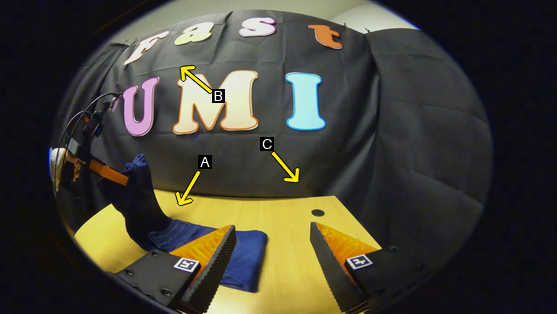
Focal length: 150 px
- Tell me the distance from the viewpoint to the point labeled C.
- About 24.8 inches.
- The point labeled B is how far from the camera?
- Looks like 18.4 inches.
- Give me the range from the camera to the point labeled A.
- It's roughly 20.6 inches from the lens.
